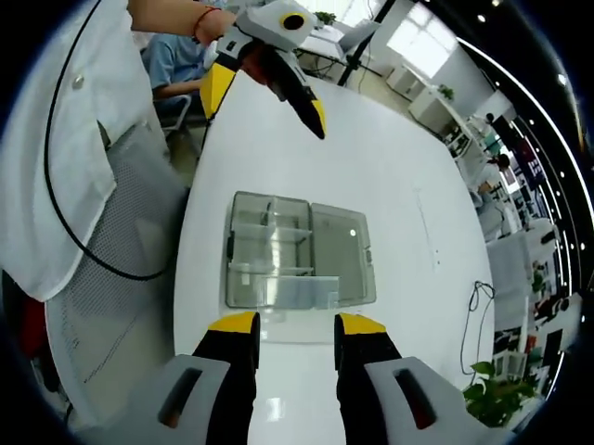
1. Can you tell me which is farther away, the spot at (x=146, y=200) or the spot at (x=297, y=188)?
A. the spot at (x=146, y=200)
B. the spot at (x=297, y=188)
B
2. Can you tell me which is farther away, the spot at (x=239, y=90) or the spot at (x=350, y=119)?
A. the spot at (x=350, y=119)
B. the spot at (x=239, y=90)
A
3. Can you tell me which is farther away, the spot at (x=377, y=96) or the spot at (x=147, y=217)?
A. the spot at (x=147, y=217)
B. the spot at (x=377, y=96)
B
